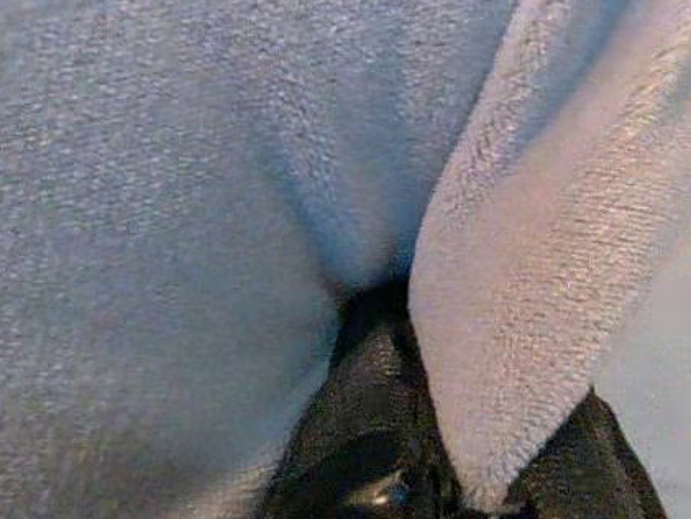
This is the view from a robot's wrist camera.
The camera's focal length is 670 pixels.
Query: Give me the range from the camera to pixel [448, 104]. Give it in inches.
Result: 3in
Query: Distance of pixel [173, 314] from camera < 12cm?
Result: yes
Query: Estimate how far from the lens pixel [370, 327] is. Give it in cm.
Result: 8cm
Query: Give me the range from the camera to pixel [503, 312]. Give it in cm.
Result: 6cm
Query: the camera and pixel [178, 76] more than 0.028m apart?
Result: yes
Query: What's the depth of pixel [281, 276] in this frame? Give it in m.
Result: 0.08m
